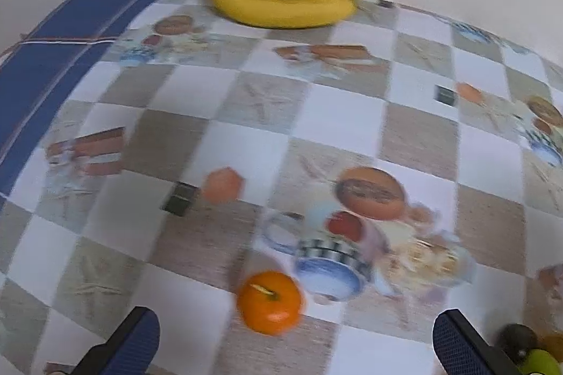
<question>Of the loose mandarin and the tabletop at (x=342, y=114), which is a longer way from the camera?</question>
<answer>The tabletop</answer>
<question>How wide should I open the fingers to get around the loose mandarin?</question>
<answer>0.036 meters</answer>
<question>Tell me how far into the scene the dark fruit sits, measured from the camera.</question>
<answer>0.165 meters</answer>
